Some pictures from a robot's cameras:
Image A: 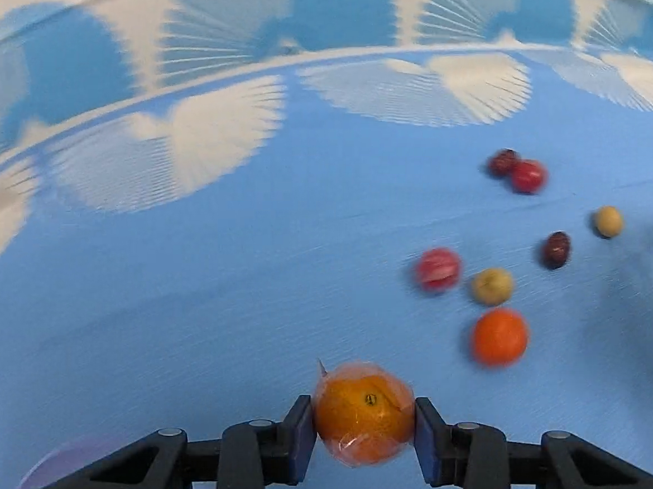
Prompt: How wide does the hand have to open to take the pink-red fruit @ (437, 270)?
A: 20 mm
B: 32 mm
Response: B: 32 mm

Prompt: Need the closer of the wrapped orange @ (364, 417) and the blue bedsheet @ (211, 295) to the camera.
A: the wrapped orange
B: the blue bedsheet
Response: A: the wrapped orange

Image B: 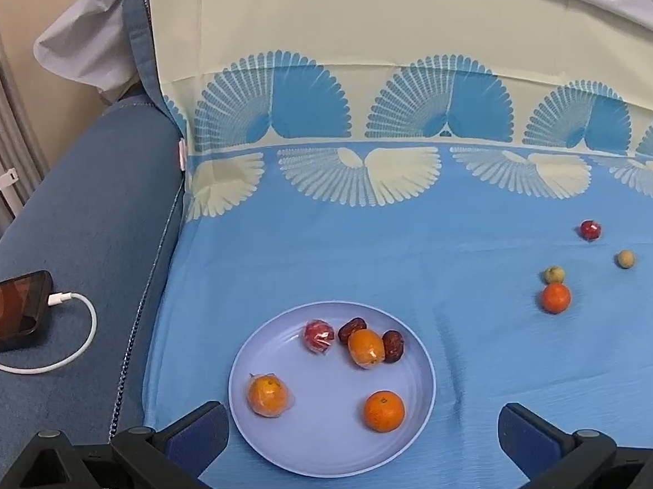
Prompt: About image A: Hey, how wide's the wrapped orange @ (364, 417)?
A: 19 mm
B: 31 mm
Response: B: 31 mm

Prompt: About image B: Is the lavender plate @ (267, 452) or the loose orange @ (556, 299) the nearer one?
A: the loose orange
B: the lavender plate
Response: B: the lavender plate

